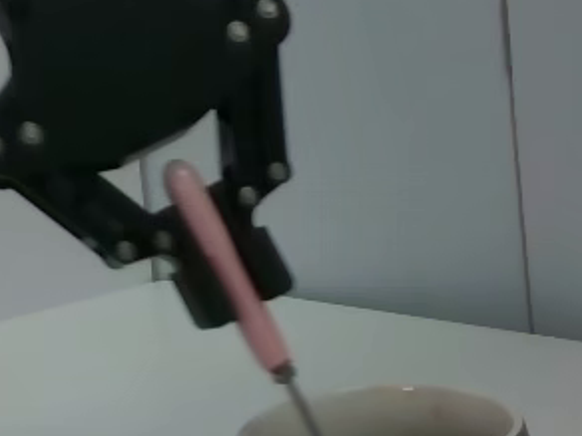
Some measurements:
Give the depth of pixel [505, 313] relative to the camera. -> Around 31.4 in.
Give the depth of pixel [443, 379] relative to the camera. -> Around 27.1 in.
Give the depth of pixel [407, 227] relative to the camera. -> Around 33.2 in.
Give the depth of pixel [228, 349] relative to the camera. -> Around 31.6 in.
